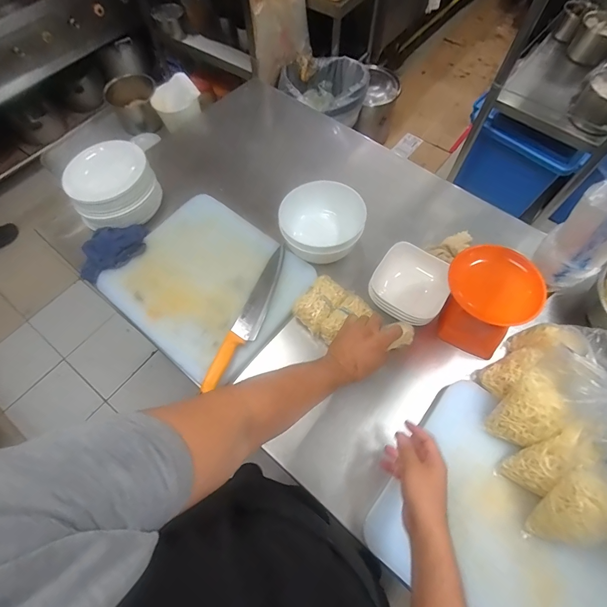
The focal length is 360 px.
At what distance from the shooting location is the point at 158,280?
82.8 centimetres

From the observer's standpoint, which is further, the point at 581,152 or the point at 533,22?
the point at 581,152

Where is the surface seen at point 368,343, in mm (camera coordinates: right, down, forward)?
(110, 68, 612)

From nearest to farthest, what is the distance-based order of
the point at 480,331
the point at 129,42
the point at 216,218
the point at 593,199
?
the point at 593,199 < the point at 480,331 < the point at 216,218 < the point at 129,42

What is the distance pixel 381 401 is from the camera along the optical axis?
0.697m

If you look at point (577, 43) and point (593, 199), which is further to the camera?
point (577, 43)

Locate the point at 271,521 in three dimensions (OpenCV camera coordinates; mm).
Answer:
(-35, 240, 397)

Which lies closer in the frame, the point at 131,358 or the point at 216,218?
the point at 216,218

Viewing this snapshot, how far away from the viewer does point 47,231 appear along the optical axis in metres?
0.967

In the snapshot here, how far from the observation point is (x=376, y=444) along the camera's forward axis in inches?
26.16

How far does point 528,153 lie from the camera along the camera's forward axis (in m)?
1.408

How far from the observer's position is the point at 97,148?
0.875 m

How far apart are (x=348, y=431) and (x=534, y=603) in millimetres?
355

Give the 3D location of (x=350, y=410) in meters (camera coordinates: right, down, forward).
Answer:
(0.090, 0.203, 0.682)

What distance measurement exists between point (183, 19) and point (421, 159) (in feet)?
5.053

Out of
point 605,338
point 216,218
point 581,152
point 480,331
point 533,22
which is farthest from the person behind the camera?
point 581,152

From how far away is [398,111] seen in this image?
231.9 centimetres

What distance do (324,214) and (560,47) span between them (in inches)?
55.64

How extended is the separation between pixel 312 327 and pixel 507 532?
1.534 feet

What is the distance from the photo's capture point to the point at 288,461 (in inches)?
25.75

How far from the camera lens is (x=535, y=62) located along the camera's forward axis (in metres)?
1.355

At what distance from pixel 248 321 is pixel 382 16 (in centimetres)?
196.0

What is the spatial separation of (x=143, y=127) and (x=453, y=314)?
1.147m
